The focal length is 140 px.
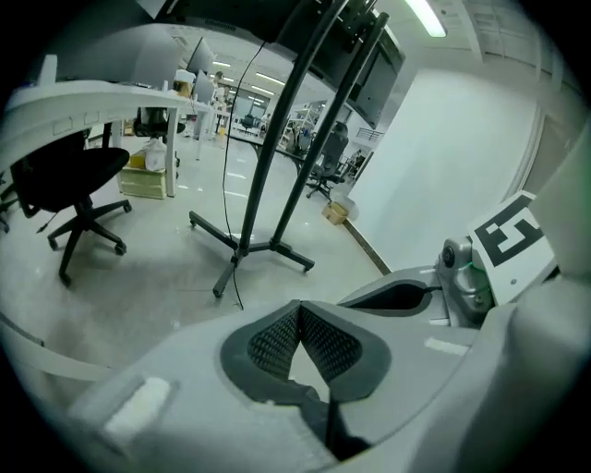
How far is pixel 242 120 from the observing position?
12.123ft

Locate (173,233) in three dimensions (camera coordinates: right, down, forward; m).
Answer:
(-0.761, -0.007, 0.689)

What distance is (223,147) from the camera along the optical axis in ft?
8.543

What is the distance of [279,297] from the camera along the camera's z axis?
0.700 m

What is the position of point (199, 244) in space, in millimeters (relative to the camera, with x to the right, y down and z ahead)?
(-581, 59, 732)

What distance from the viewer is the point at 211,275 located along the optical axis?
0.630 metres

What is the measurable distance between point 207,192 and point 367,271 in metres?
1.692

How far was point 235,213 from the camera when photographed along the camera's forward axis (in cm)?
108.9

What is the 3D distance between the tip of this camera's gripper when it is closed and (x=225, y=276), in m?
0.559

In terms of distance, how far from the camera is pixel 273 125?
0.384 m

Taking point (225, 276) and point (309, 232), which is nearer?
point (225, 276)

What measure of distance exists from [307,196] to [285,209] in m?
1.450

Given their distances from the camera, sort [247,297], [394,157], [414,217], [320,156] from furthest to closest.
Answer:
[320,156], [394,157], [414,217], [247,297]

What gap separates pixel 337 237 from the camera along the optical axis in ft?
4.853

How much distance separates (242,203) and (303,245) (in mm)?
693

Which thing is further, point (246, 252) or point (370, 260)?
point (370, 260)

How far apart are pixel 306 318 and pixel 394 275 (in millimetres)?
105

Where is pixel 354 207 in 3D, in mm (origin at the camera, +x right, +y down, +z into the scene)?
(709, -340, 1660)

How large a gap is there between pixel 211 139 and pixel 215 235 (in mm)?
3615

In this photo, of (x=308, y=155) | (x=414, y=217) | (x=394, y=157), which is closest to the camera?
(x=308, y=155)

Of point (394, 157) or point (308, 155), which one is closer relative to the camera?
point (308, 155)

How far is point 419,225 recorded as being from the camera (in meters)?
1.031

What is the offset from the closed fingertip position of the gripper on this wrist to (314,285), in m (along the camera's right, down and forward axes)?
(0.100, 0.276, 0.746)

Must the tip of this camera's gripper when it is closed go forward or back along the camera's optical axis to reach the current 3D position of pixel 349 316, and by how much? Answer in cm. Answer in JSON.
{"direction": "back", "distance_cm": 3.4}

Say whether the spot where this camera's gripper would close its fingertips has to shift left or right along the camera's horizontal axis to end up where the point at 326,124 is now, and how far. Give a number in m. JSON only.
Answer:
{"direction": "right", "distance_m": 0.107}

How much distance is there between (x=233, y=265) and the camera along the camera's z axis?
60.9cm

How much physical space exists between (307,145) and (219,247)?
74.4 cm
